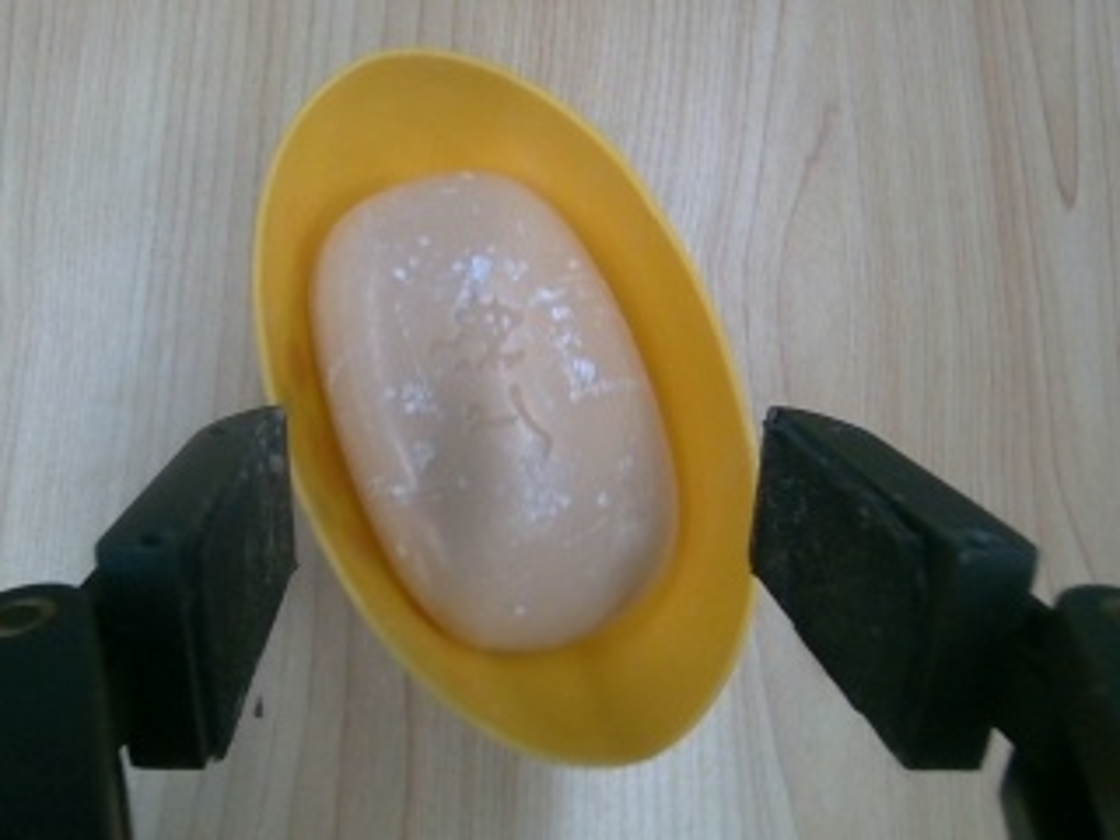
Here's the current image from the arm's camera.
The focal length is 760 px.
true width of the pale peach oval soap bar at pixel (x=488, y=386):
5 cm
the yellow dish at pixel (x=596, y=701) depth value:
13 cm
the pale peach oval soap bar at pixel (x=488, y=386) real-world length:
9 cm
